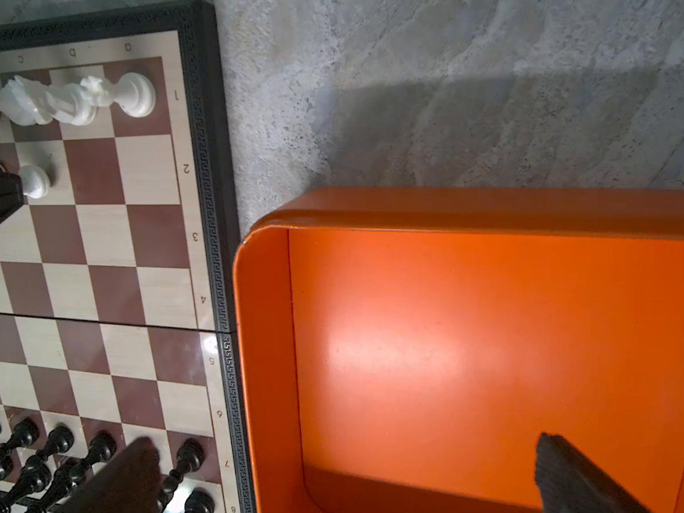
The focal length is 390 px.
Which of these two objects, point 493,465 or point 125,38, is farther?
point 493,465

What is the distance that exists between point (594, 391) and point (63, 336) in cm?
28.2

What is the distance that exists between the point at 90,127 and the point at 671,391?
0.288 m

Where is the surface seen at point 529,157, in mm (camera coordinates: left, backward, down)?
(-78, -161, -39)

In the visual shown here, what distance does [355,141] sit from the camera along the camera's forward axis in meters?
0.176

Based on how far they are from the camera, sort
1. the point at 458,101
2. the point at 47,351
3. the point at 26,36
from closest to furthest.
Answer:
the point at 458,101 → the point at 26,36 → the point at 47,351

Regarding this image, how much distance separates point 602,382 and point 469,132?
0.120 m

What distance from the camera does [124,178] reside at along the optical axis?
7.61 inches

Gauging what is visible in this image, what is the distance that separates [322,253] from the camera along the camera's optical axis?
0.192m

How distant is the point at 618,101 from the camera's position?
0.148 metres

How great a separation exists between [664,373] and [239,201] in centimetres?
20.6

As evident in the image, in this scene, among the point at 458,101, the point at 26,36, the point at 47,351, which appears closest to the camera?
the point at 458,101

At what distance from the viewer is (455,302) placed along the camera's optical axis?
184 mm

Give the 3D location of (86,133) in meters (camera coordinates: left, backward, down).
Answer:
(0.126, -0.191, -0.057)

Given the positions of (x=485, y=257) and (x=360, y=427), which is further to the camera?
(x=360, y=427)

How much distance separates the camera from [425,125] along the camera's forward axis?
0.167 meters

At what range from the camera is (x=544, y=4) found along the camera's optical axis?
0.144m

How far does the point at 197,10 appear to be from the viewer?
165 mm

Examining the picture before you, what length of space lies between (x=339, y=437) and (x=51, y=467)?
0.668 feet

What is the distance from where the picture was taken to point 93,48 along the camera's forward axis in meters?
0.178

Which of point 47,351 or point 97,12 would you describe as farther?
point 47,351

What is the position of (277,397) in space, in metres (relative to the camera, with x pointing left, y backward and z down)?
(0.030, -0.192, 0.062)

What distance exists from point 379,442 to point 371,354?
0.164 ft
